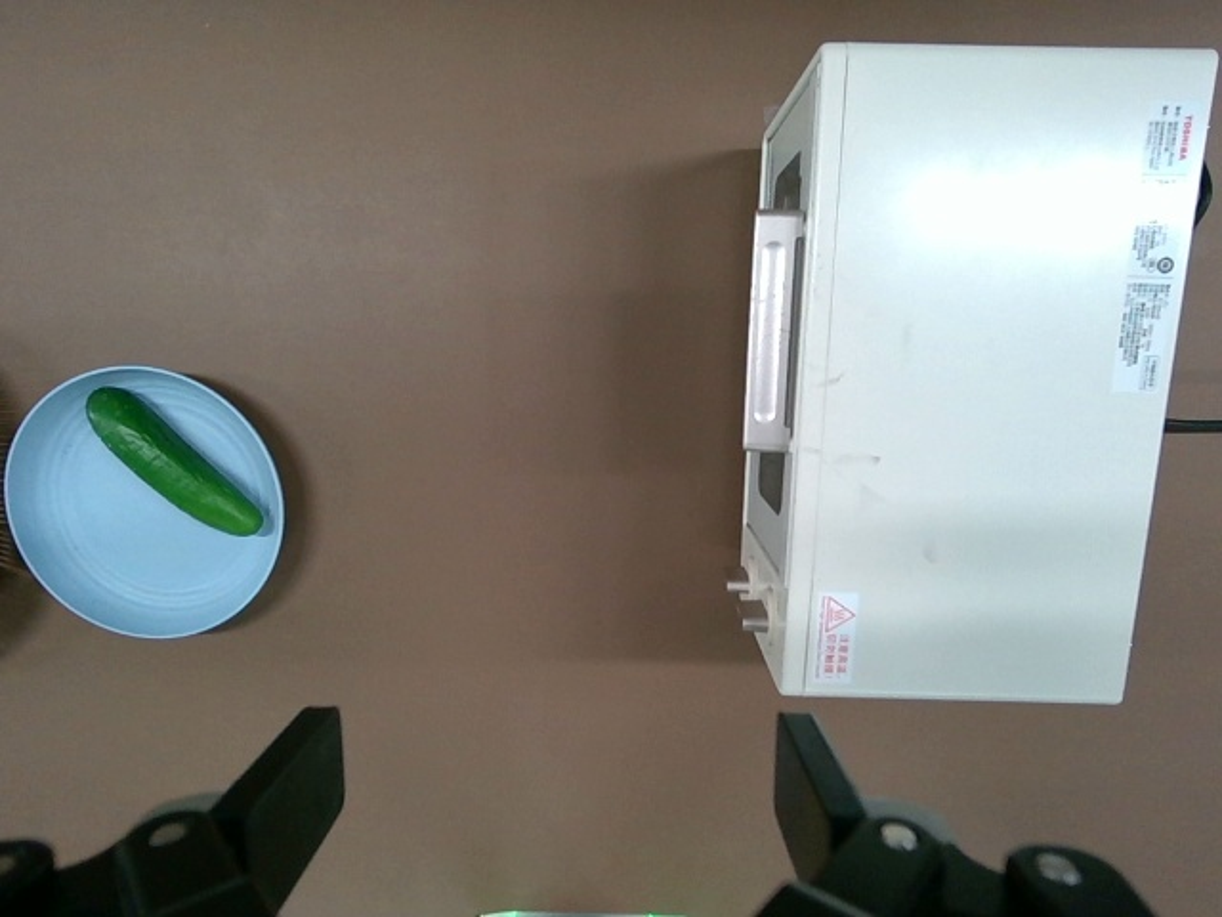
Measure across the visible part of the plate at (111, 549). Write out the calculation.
Real span: about 22.5 cm
Edges: (144, 367), (144, 637)
Span in the image = 637 - 367 = 270 px
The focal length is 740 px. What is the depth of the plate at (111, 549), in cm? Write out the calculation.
Distance = focal length * real span / span in the image = 740 * 22.5 / 270 = 61.7 cm
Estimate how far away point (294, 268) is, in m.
0.584
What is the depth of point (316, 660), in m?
0.638
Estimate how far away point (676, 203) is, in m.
0.579
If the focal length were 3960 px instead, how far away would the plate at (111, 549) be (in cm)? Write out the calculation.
Distance = focal length * real span / span in the image = 3960 * 22.5 / 270 = 330.0 cm
